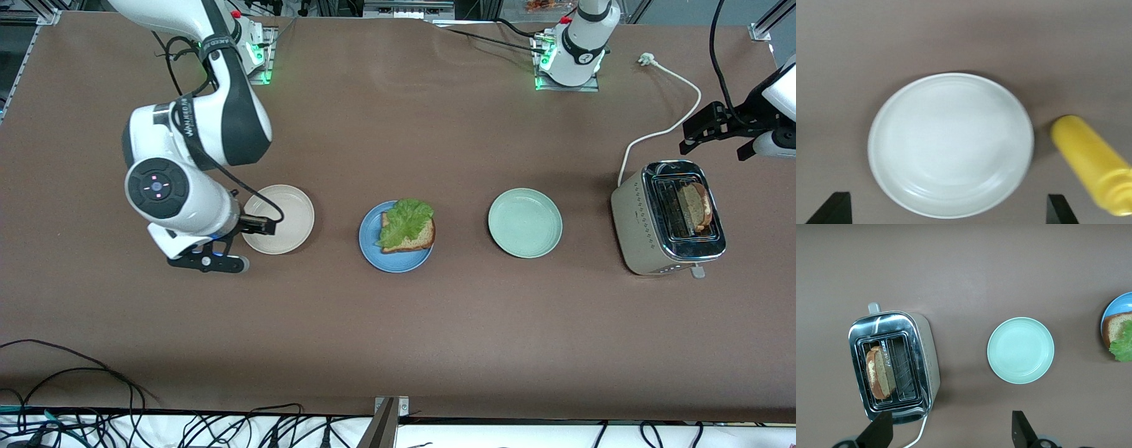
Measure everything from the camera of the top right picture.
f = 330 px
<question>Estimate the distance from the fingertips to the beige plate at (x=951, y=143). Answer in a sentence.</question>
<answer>That's about 26.5 cm.</answer>
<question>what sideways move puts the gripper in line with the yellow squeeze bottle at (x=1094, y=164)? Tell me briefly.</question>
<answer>Estimate: 13.3 cm to the right.</answer>
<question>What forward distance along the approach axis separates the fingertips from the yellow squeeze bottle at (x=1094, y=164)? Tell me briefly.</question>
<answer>Approx. 16.5 cm.</answer>
